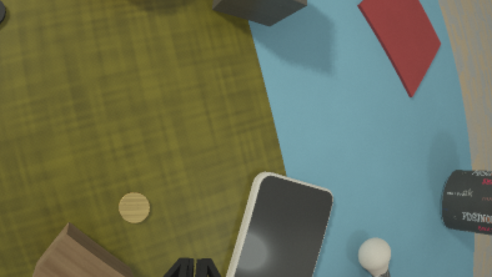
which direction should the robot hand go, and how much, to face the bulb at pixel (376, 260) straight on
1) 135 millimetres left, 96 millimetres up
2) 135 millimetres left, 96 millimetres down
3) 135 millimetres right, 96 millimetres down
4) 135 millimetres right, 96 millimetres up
3
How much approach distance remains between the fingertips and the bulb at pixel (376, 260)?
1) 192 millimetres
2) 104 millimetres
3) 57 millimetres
2
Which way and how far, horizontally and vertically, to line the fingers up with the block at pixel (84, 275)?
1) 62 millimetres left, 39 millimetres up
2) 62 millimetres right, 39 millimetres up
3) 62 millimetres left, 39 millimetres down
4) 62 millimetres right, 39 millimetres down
3
